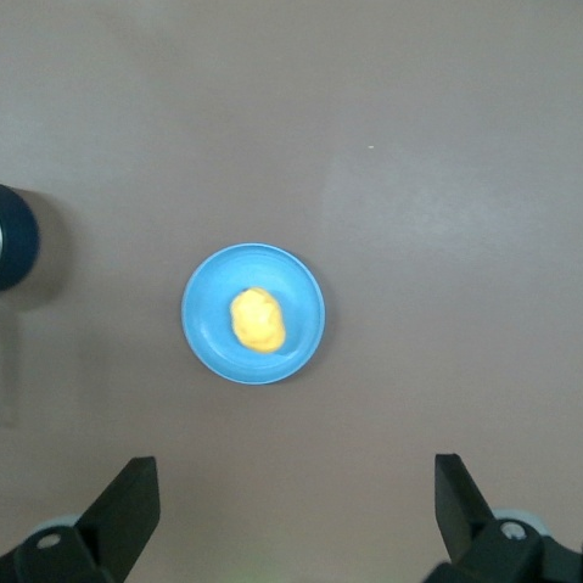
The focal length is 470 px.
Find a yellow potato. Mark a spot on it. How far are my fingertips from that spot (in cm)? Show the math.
Where the fingertips would meet: at (296, 464), depth ~ 16.4 cm
Yellow potato: at (256, 312), depth ~ 62.3 cm
Ahead = object depth - fingertip depth = 62.3 - 16.4 = 45.9 cm
Right of the fingertips ~ -8.4 cm
Down from the fingertips ~ -3.4 cm
Straight-line distance = sqrt(ahead**2 + right**2 + down**2) = sqrt(45.9**2 + (-8.4)**2 + (-3.4)**2) = 46.8 cm
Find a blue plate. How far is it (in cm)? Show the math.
Location: (240, 267)
Edges: (181, 314), (324, 314)
Span in pixels = 324 - 181 = 143 px
True span ~ 20.1 cm
Distance = focal length * true span / span in pixels = 470 * 20.1 / 143 = 66.1 cm
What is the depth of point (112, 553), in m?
0.118
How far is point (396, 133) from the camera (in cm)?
65.0
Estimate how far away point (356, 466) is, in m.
0.695
